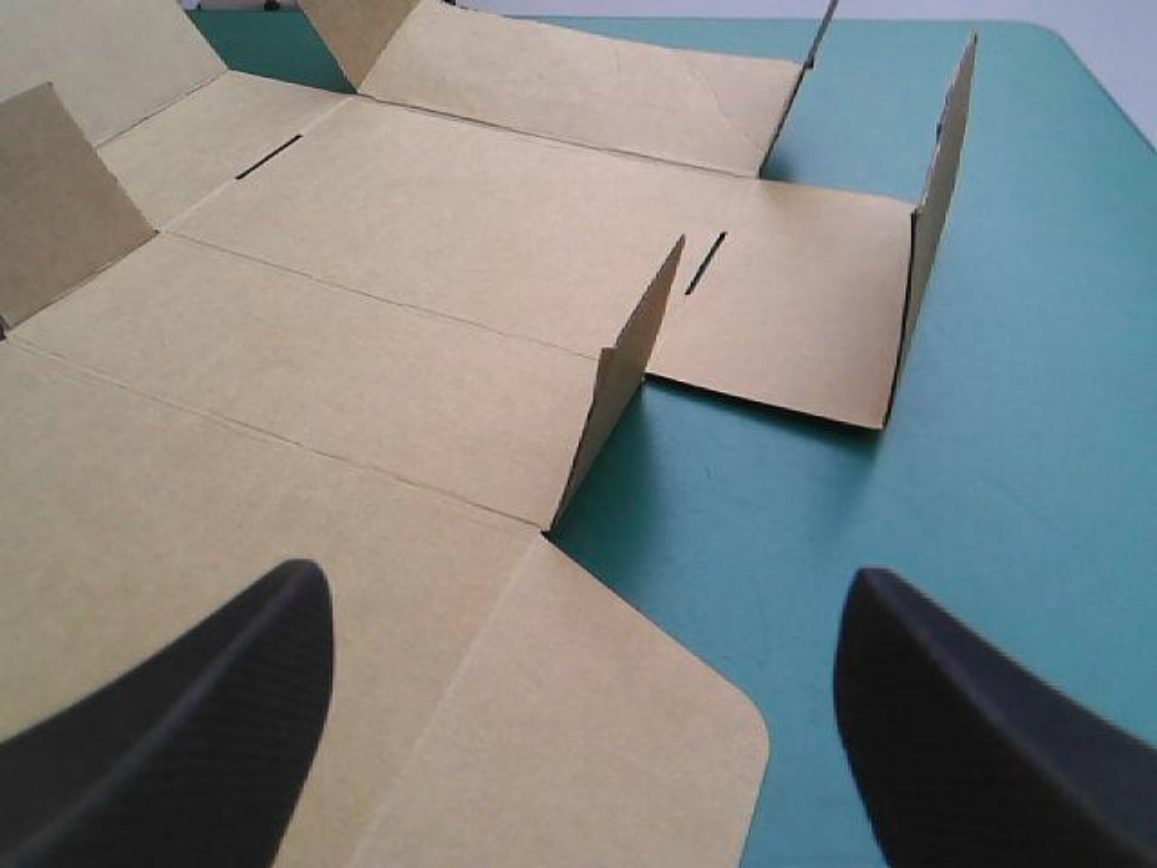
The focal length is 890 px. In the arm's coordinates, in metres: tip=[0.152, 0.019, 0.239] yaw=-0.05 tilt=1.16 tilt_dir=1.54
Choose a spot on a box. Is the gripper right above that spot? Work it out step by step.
Box: pixel (416, 273)
Spot straight below the gripper: below the picture
Error right in the picture ~ -0.090 m
Error up in the picture ~ 0.299 m
Picture right, in the arm's axes = (cos(yaw), sin(yaw)) = (cos(-0.05), sin(-0.05)) = (0.999, -0.050)
Picture up, in the arm's axes = (-sin(yaw), cos(yaw)) = (0.050, 0.999)
Move = error right * picture right + error up * picture up = -0.090 * (0.999, -0.050) + 0.299 * (0.050, 0.999) = (-0.075, 0.303) m
Target = tip + move = (0.152, 0.019) + (-0.075, 0.303) = (0.077, 0.322) m
Length of the move = sqrt((-0.075)**2 + 0.303**2) = 0.312 m
Lined up (within 0.02 m)? 0.312 >= 0.02, so no
